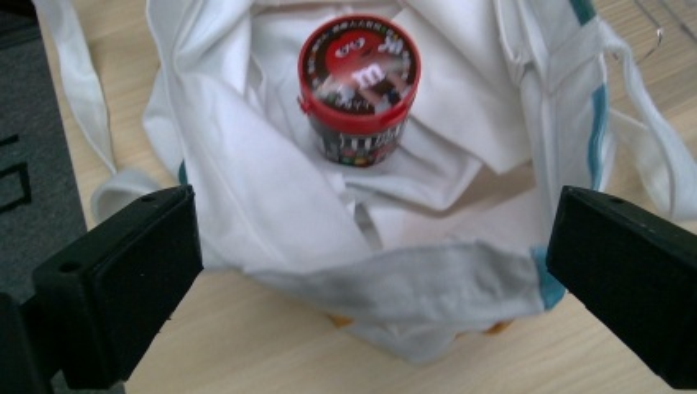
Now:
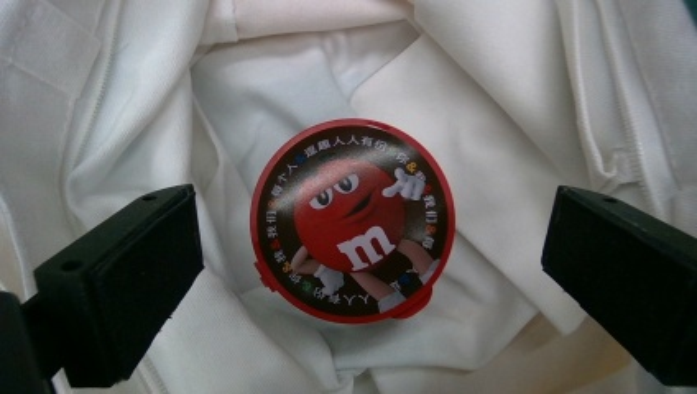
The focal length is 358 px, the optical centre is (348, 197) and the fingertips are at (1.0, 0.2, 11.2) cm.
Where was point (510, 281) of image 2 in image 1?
[464, 150]
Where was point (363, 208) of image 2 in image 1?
[366, 55]
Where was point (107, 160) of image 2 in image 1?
[198, 49]
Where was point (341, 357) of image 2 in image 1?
[349, 176]
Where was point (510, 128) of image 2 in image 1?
[463, 65]
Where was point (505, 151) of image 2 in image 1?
[461, 81]
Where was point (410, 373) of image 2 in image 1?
[394, 211]
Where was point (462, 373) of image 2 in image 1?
[432, 216]
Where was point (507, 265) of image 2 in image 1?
[461, 139]
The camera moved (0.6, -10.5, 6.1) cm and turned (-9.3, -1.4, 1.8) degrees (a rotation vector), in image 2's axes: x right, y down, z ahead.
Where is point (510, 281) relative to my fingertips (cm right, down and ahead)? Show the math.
In image 1: (464, 150)
Lens distortion: small
Without the rotation = (464, 150) rotated by (9.3, 1.4, -1.8) degrees = (476, 84)
Disparity in y = 84 - 281 = -197 px
Pixels from centre = 84 - 197 = -113 px
Depth = (focal length * move down - pixels from centre * move ahead) / disparity = (358 * (-10.5) - (-113) * 6.1) / (-197) = (-3759 - (-689.3)) / (-197) = -3069.7 / (-197) = 15.6 cm
Right of the camera = (x - centre x) * depth / focal length = (510 - 348) * 15.6 / 358 = 7.1 cm
Down from the camera = (y - centre y) * depth / focal length = (281 - 197) * 15.6 / 358 = 3.7 cm
Offset = (right, down, depth) - fingertips = (7.1, 3.7, 15.6) - (1.0, 0.2, 11.2) = (6.1, 3.5, 4.4) cm
Between the fingers? no
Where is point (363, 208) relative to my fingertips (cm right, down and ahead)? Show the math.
In image 1: (366, 55)
Lens distortion: small
Without the rotation = (366, 55) rotated by (9.3, 1.4, -1.8) degrees = (371, -19)
Disparity in y = -19 - 208 = -227 px
Pixels from centre = -19 - 197 = -216 px
Depth = (focal length * move down - pixels from centre * move ahead) / disparity = (358 * (-10.5) - (-216) * 6.1) / (-227) = (-3759 - (-1317.6)) / (-227) = -2441.4 / (-227) = 10.8 cm
Right of the camera = (x - centre x) * depth / focal length = (363 - 348) * 10.8 / 358 = 0.5 cm
Down from the camera = (y - centre y) * depth / focal length = (208 - 197) * 10.8 / 358 = 0.3 cm
Offset = (right, down, depth) - fingertips = (0.5, 0.3, 10.8) - (1.0, 0.2, 11.2) = (-0.5, 0.1, -0.4) cm
Between the fingers? yes
